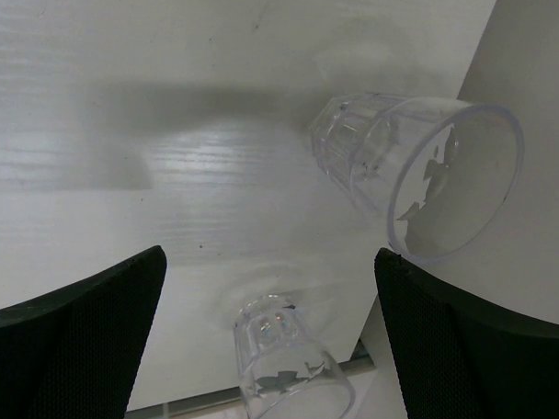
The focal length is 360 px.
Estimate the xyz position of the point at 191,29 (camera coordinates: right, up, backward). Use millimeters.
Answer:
(-34, 69, -139)

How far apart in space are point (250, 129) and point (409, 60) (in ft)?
0.283

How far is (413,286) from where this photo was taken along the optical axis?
104mm

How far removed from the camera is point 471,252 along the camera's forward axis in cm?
22.8

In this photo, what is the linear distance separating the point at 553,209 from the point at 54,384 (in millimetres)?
217

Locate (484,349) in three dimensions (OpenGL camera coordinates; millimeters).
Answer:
(39, -26, -67)

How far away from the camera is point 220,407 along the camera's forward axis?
11.31 inches

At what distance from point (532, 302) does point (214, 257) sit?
177mm

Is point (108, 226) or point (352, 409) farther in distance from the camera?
point (352, 409)

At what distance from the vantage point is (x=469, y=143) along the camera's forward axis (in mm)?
207

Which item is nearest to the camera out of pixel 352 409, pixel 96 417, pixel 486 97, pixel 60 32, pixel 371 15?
pixel 96 417

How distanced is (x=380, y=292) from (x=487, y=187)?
11.6 centimetres

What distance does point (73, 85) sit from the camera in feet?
0.446

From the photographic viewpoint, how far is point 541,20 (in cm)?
17.6

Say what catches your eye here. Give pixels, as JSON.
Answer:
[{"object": "clear cup", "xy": [413, 175]}]

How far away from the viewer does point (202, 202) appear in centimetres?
18.3

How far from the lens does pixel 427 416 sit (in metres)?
0.095

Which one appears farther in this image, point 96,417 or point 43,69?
point 43,69
